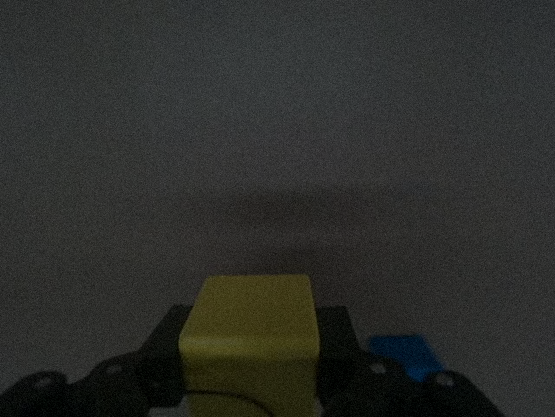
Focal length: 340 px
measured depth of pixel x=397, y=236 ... 11.6 inches.
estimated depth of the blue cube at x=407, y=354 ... 11.3 inches.
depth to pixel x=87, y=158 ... 10.9 inches.
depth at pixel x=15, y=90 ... 10.4 inches.
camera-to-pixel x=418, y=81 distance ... 10.4 inches.
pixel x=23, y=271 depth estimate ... 11.8 inches.
